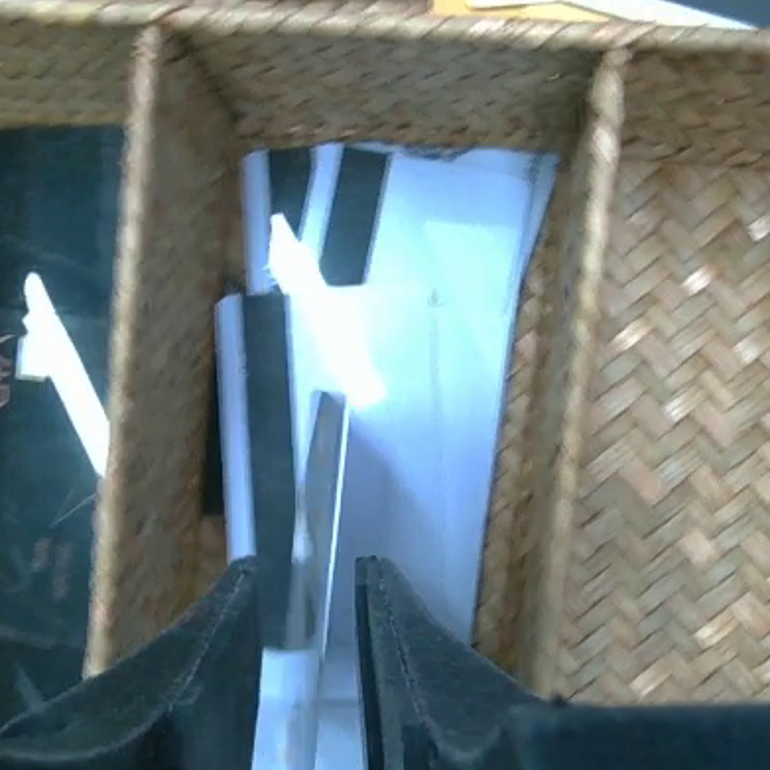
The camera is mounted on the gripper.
Depth estimate for the thin pale credit card located at <318, 499>, please.
Answer: The camera sees the thin pale credit card located at <318, 499> at a depth of 19.5 centimeters.
How big is the gap between the gripper tips and the black card located at <8, 449>?
Answer: From the fingertips, the distance to the black card located at <8, 449> comes to 10.4 centimeters.
